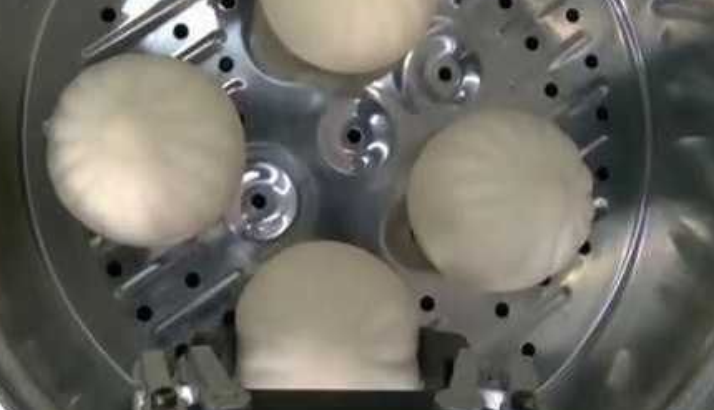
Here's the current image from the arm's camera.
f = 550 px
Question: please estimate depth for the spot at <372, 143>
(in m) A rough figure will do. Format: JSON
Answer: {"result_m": 0.24}

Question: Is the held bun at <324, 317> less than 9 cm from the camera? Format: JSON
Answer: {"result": false}

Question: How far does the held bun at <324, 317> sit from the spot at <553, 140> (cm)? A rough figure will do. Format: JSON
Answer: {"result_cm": 11}

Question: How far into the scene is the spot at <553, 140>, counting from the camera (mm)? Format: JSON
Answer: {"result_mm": 220}

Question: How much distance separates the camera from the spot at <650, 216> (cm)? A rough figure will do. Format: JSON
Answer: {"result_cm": 25}

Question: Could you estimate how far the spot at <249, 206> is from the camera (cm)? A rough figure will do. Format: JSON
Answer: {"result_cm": 23}

